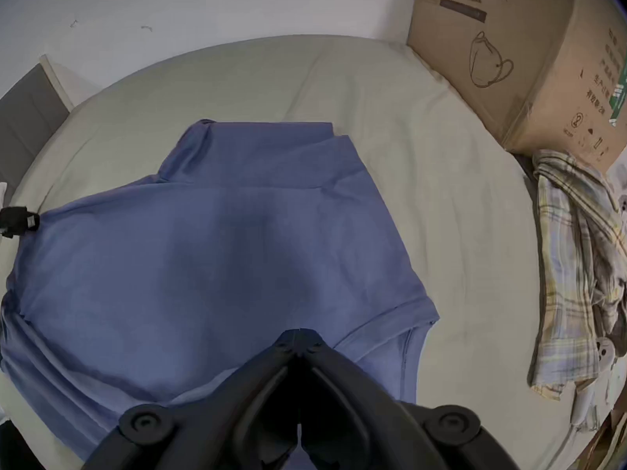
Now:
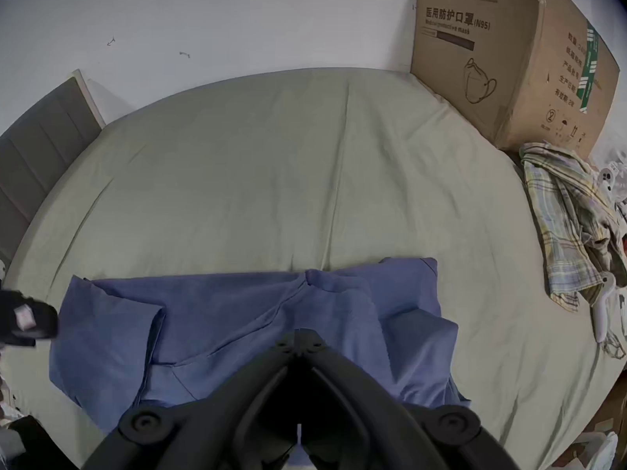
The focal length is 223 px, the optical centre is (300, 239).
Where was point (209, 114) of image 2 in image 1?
[152, 98]
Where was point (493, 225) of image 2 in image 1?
[478, 283]
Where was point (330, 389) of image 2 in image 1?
on the gripper
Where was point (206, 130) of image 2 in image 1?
[139, 121]
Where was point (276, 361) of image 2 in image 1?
on the gripper
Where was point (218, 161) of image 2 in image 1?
[132, 168]
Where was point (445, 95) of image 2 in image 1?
[446, 73]
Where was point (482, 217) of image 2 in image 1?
[466, 270]
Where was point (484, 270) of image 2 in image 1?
[441, 364]
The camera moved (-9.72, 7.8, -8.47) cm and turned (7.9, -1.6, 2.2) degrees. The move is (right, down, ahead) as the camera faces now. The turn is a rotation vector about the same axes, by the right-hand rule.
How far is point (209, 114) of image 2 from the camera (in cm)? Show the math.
Match in image 1: (152, 98)
Lens distortion: too large to triangulate
Depth ~ 50.0 cm
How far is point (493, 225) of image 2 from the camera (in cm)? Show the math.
Match in image 1: (478, 283)
Lens distortion: too large to triangulate
Depth ~ 24.0 cm
